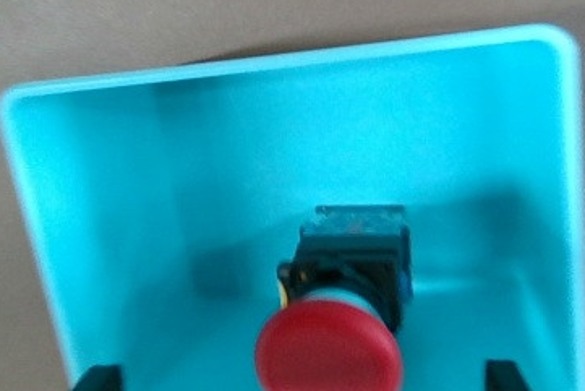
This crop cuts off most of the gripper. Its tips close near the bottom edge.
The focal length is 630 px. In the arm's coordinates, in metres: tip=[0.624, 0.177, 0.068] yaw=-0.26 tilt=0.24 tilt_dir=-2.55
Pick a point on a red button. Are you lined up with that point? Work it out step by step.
Red button: pixel (328, 354)
Where the gripper would land: (307, 379)
Gap right in the picture ≈ 0.006 m
Gap up in the picture ≈ 0.011 m
Picture right, in the arm's axes = (cos(yaw), sin(yaw)) = (cos(-0.26), sin(-0.26)) = (0.966, -0.257)
Picture up, in the arm's axes = (-sin(yaw), cos(yaw)) = (0.257, 0.966)
Move = gap right × picture right + gap up × picture up = 0.006 × (0.966, -0.257) + 0.011 × (0.257, 0.966) = (0.009, 0.009) m
New position = tip + move = (0.624, 0.177) + (0.009, 0.009) = (0.633, 0.186) m
Length of the move = √(0.009² + 0.009²) = 0.013 m
Lined up (within 0.02 m)? 0.013 < 0.02, so yes
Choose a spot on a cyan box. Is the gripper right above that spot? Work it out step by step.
Cyan box: pixel (132, 216)
Where the gripper would land: (307, 379)
Gap right in the picture ≈ -0.064 m
Gap up in the picture ≈ 0.028 m
Picture right, in the arm's axes = (cos(yaw), sin(yaw)) = (cos(-0.26), sin(-0.26)) = (0.966, -0.257)
Picture up, in the arm's axes = (-sin(yaw), cos(yaw)) = (0.257, 0.966)
Move = gap right × picture right + gap up × picture up = -0.064 × (0.966, -0.257) + 0.028 × (0.257, 0.966) = (-0.055, 0.043) m
New position = tip + move = (0.624, 0.177) + (-0.055, 0.043) = (0.569, 0.220) m
Length of the move = √((-0.055)² + 0.043²) = 0.070 m
Lined up (within 0.02 m)? 0.070 ≥ 0.02, so no
